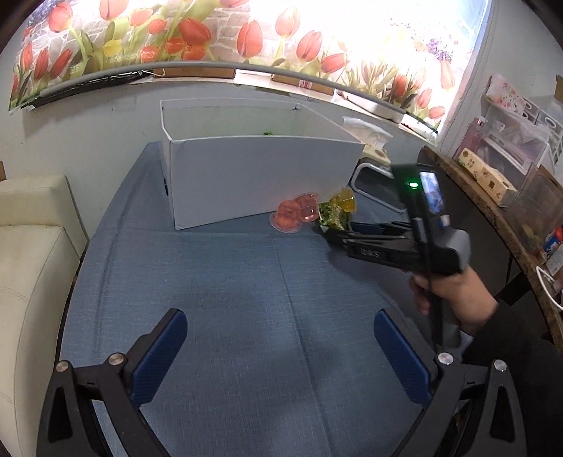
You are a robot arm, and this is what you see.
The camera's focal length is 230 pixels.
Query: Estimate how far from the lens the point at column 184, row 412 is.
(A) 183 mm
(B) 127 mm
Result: (B)
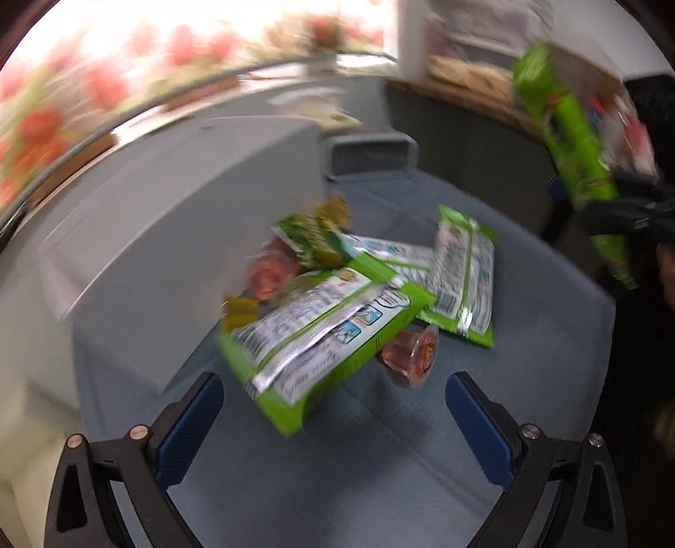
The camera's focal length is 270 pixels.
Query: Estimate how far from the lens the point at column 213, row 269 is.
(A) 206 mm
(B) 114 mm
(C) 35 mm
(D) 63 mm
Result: (A)
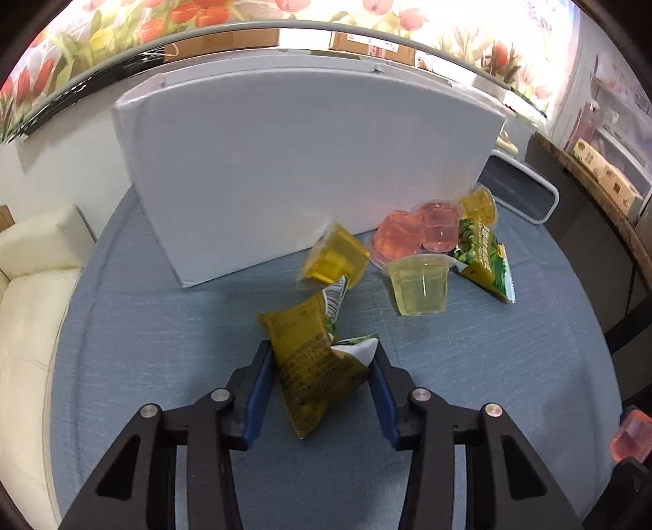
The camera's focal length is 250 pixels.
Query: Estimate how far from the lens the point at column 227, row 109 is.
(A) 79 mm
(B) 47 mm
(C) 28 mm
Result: (A)
